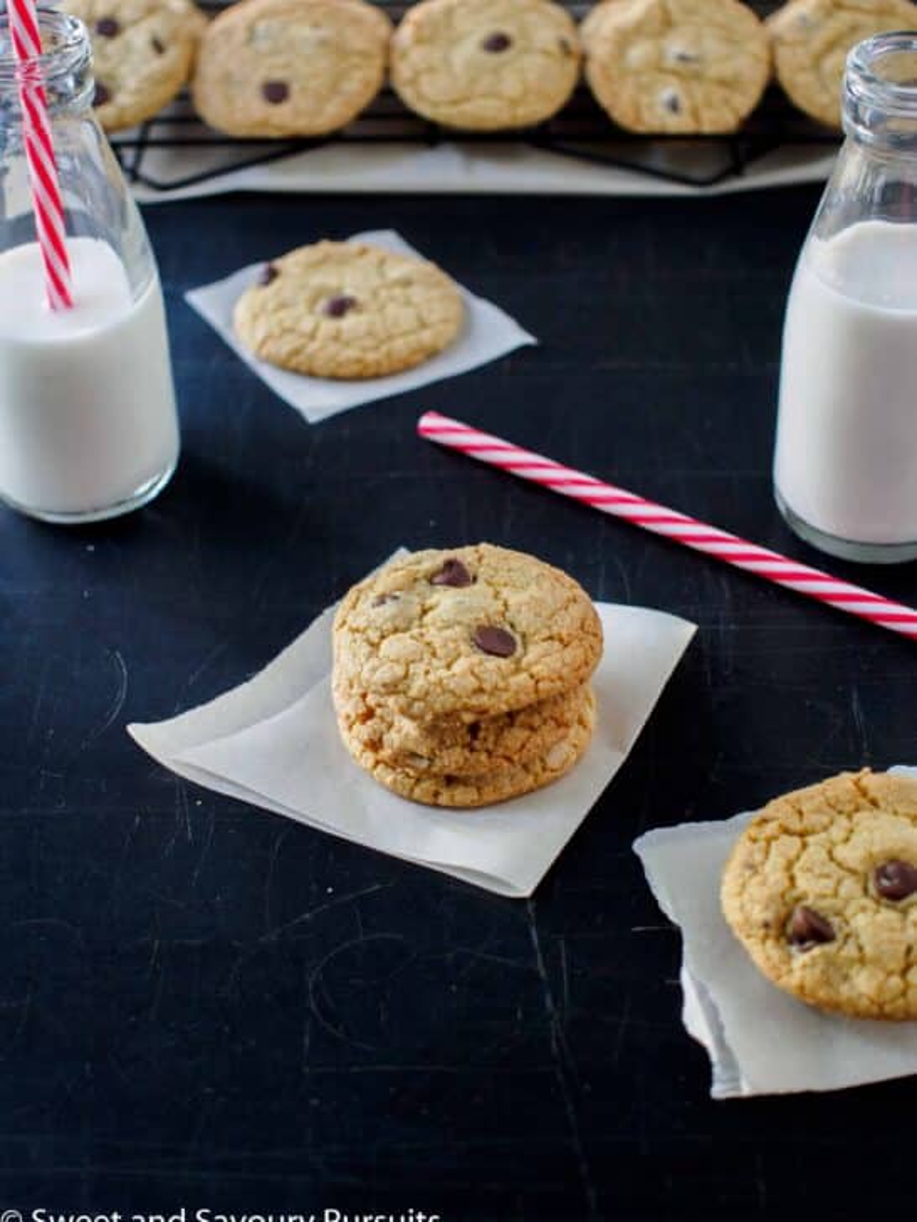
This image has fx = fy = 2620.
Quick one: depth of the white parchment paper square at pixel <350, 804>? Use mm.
Estimated at 674 millimetres.

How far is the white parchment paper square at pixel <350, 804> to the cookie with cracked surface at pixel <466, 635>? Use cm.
It comes to 5.3 centimetres.

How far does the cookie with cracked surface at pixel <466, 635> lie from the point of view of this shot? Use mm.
Approximately 669 millimetres.

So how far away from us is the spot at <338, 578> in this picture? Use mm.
I'd say 751 millimetres.

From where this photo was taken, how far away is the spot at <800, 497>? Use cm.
Depth: 74.5 centimetres.

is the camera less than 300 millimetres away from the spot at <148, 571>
No.

